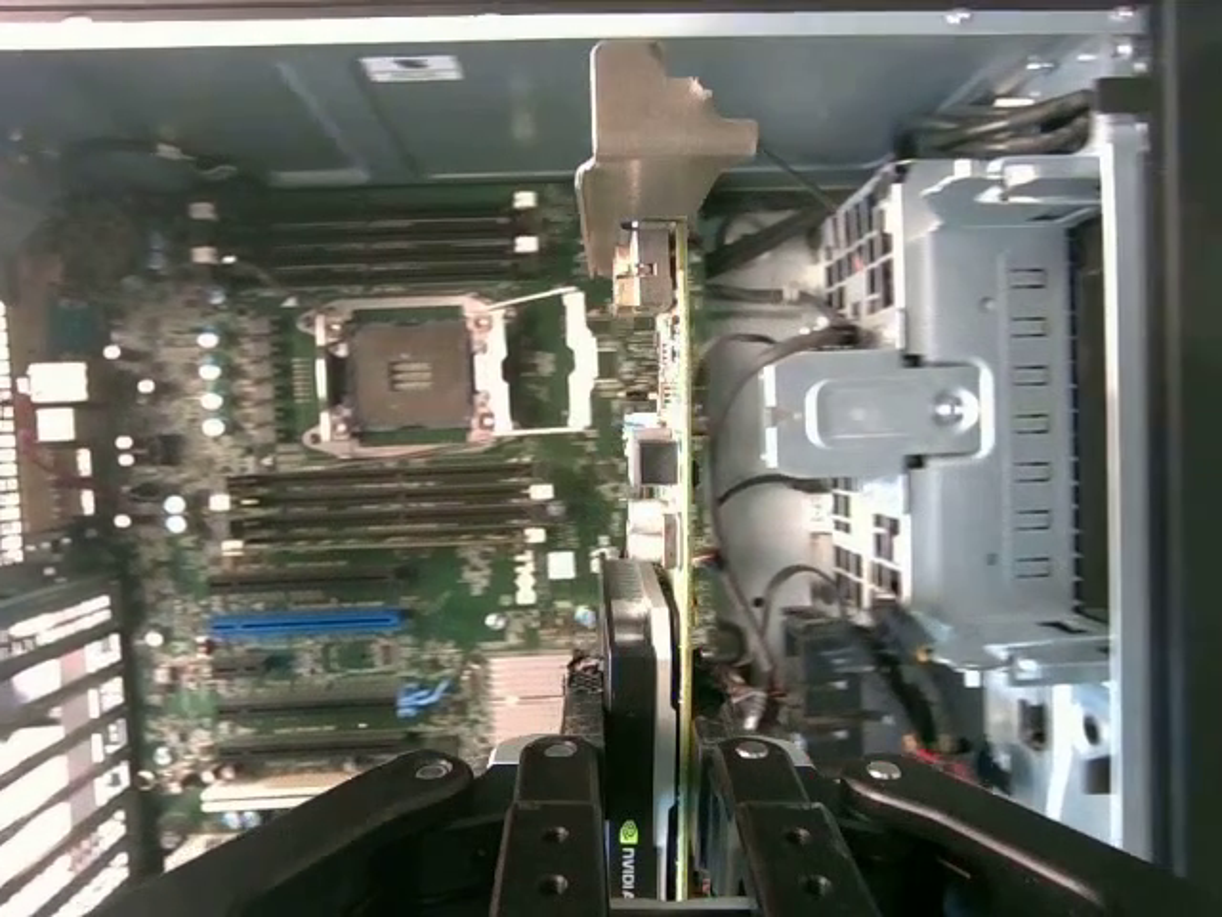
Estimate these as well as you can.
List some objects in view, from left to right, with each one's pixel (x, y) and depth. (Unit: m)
green computer motherboard: [367, 499]; 0.360 m
black cable: [718, 291]; 0.381 m
black cable: [726, 258]; 0.379 m
black cable: [898, 637]; 0.283 m

